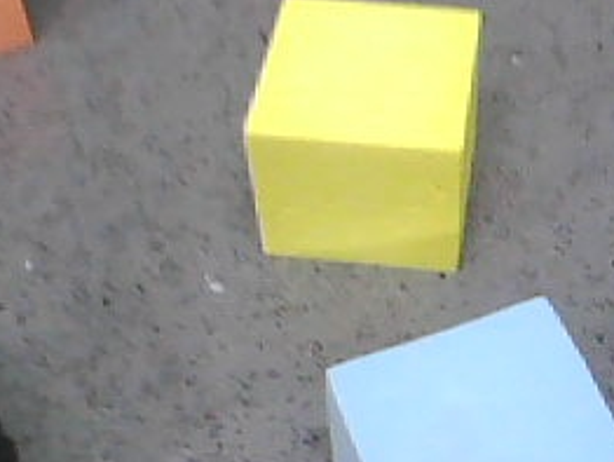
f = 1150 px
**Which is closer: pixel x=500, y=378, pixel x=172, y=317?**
Pixel x=500, y=378.

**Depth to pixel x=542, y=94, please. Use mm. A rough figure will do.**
About 406 mm.

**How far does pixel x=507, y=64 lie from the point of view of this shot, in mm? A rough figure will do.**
About 417 mm.

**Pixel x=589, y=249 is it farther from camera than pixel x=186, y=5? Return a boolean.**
False

